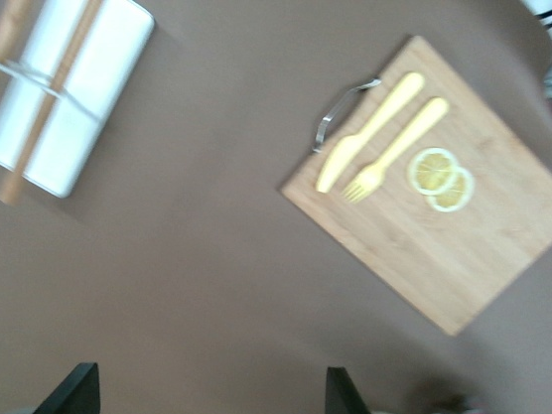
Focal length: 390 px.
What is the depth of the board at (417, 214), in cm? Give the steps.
Actual size: about 24.4 cm
Opposite edges: (370, 269), (499, 119)
Apparent size = sqrt((499 - 370)^2 + (269 - 119)^2) = 198 px
Depth = focal length * actual size / apparent size = 390 * 24.4 / 198 = 48.1 cm
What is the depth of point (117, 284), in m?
0.521
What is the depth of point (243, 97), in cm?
46.3
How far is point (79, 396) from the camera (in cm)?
13.2
